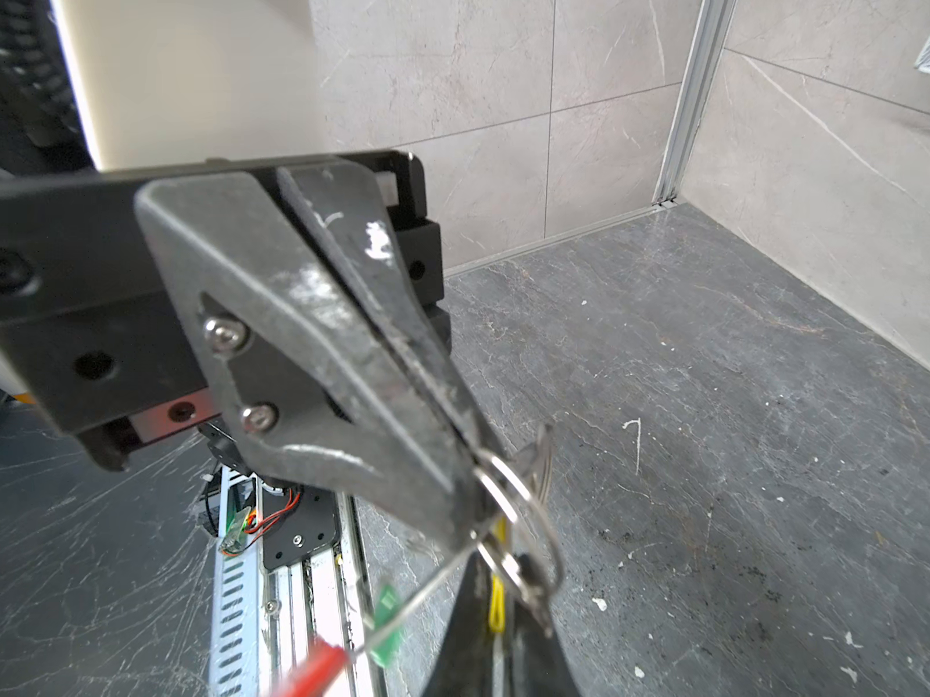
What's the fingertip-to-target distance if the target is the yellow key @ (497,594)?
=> Approximately 0.019 meters.
